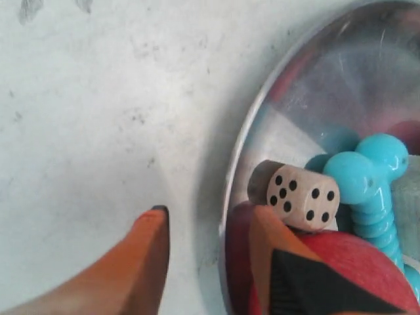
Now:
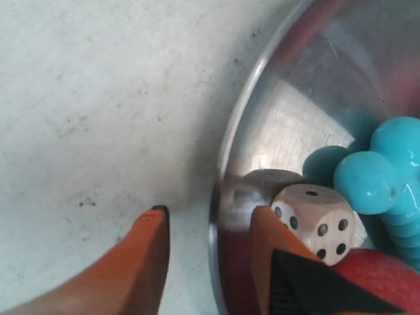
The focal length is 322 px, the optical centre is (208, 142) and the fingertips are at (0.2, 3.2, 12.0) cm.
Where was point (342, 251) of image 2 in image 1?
[326, 220]
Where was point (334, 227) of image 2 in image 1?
[324, 194]
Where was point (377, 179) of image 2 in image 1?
[361, 170]
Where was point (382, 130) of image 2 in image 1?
[365, 142]
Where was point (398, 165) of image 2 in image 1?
[376, 167]
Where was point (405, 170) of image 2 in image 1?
[381, 172]
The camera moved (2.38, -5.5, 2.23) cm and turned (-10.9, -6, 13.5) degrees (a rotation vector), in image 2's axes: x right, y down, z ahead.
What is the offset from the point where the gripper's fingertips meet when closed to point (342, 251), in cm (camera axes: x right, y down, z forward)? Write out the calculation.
In image 1: (326, 220)
Lens distortion: small
Corrected for the turn = (326, 220) rotated by (10.9, 6, -13.5) degrees = (371, 126)
Parallax in y = 126 - 251 = -125 px
Pixels from centre = 126 - 142 = -16 px
Depth = (focal length * move down - pixels from centre * move ahead) / parallax = (322 * (-5.5) - (-16) * 2.23) / (-125) = (-1771 - (-35.68)) / (-125) = -1735.32 / (-125) = 13.9 cm
Right of the camera = (x - centre x) * depth / focal length = (342 - 208) * 13.9 / 322 = 5.8 cm
Down from the camera = (y - centre y) * depth / focal length = (251 - 142) * 13.9 / 322 = 4.7 cm
Offset = (right, down, depth) - fingertips = (5.8, 4.7, 13.9) - (0.2, 3.2, 12.0) = (5.6, 1.5, 1.9) cm
Would closing now pinch that exact spot? no
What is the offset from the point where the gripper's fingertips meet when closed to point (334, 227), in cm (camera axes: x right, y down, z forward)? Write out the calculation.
In image 1: (324, 194)
Lens distortion: small
Corrected for the turn = (324, 194) rotated by (10.9, 6, -13.5) degrees = (365, 100)
Parallax in y = 100 - 227 = -127 px
Pixels from centre = 100 - 142 = -42 px
Depth = (focal length * move down - pixels from centre * move ahead) / parallax = (322 * (-5.5) - (-42) * 2.23) / (-127) = (-1771 - (-93.66)) / (-127) = -1677.34 / (-127) = 13.2 cm
Right of the camera = (x - centre x) * depth / focal length = (334 - 208) * 13.2 / 322 = 5.2 cm
Down from the camera = (y - centre y) * depth / focal length = (227 - 142) * 13.2 / 322 = 3.5 cm
Offset = (right, down, depth) - fingertips = (5.2, 3.5, 13.2) - (0.2, 3.2, 12.0) = (5.0, 0.3, 1.2) cm
Would closing now pinch that exact spot? maybe
